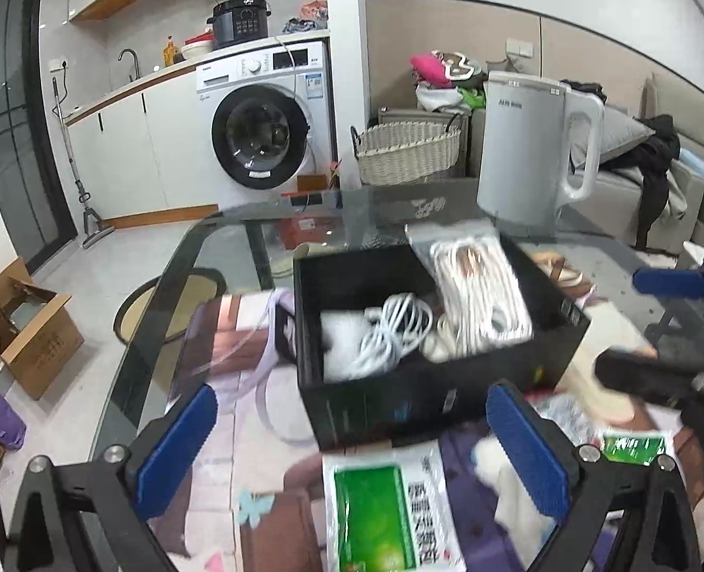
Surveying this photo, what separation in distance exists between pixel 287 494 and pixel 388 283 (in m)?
0.172

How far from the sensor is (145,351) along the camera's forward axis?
265mm

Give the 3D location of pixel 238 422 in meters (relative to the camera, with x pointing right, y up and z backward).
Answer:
(-0.081, -0.096, -0.205)

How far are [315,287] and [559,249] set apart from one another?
34.2 cm

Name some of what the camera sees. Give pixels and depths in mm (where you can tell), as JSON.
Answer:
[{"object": "green-and-white packet", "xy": [386, 519], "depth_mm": 143}, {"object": "white electric kettle", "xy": [528, 151], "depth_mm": 379}, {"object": "black open box", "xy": [407, 404], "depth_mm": 164}, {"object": "loose white cable coil", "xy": [391, 335]}, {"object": "small white plush toy", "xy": [512, 503], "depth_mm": 125}, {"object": "washing machine", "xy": [265, 119], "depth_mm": 1297}]

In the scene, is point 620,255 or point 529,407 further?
point 620,255

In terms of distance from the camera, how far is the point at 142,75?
1.540m

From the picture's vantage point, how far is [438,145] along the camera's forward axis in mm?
1080

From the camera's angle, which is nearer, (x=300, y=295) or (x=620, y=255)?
(x=300, y=295)

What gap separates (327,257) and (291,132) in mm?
1149

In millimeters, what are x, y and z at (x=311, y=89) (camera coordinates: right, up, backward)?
(-168, 818, -1154)

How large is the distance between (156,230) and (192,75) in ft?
3.090

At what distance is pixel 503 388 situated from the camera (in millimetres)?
101

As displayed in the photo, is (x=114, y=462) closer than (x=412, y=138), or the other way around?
(x=114, y=462)

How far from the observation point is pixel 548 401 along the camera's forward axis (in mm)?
172

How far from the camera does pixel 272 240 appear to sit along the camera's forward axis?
438mm

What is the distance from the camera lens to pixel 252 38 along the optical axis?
1.103m

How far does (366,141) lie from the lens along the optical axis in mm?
1246
